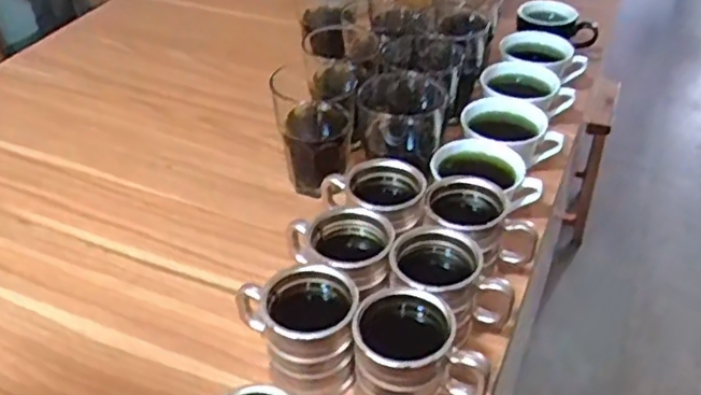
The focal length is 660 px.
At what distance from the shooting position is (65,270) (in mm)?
650

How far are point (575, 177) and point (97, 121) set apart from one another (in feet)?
5.67

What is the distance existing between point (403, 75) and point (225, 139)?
25.7 cm

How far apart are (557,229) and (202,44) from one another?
1497mm

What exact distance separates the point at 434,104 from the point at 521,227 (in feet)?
0.54

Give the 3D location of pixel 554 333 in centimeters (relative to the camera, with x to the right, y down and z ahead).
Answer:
(56.8, 37.7, 182.1)

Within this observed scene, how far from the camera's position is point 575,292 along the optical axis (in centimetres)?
178.3

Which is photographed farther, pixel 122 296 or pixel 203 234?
pixel 203 234

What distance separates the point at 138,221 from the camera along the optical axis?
0.71 meters

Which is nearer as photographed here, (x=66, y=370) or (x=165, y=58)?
(x=66, y=370)

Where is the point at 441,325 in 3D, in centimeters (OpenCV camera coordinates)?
(7.1, 9.9, 50.9)

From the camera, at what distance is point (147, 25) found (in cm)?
102.9

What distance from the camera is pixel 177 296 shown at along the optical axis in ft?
2.04

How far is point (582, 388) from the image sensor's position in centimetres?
181.7

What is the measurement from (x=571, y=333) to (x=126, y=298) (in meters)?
1.48

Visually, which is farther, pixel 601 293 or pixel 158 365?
pixel 601 293

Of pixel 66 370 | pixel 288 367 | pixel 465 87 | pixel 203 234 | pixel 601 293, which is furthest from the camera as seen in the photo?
pixel 601 293

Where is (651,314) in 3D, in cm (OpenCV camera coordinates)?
(82.2, 32.0, 178.8)

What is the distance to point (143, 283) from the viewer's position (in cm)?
63.9

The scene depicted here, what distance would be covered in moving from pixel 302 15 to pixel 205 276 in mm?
461

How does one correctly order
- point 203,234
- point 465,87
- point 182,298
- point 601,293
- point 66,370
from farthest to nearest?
point 601,293
point 465,87
point 203,234
point 182,298
point 66,370

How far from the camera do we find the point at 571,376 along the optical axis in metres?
1.82

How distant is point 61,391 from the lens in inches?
21.33
